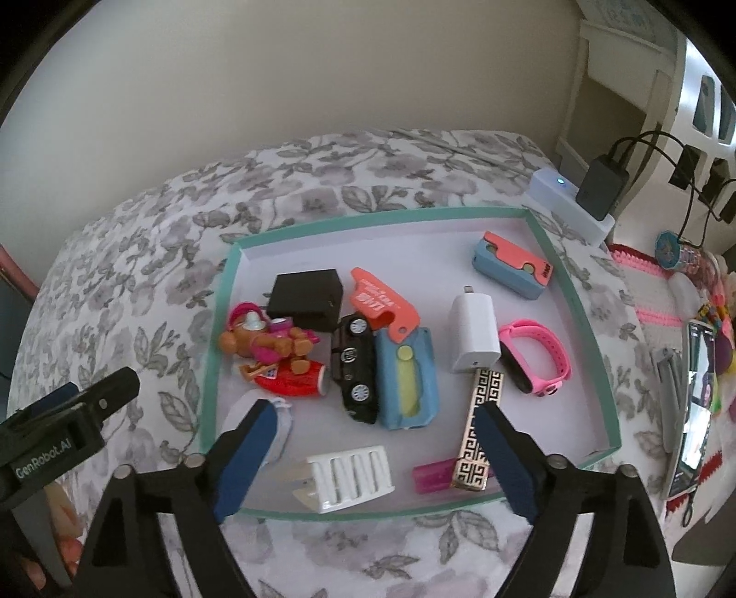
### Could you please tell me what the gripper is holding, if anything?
The gripper does not appear to be holding anything.

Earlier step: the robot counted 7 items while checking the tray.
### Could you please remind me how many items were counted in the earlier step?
7 items

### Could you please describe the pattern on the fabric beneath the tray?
Grey flowers and leaves

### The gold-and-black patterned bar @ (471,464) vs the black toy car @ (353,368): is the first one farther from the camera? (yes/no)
no

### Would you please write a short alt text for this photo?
A robot gripper's view of a green-rimmed white tray of small toys and gadgets on a floral cloth.

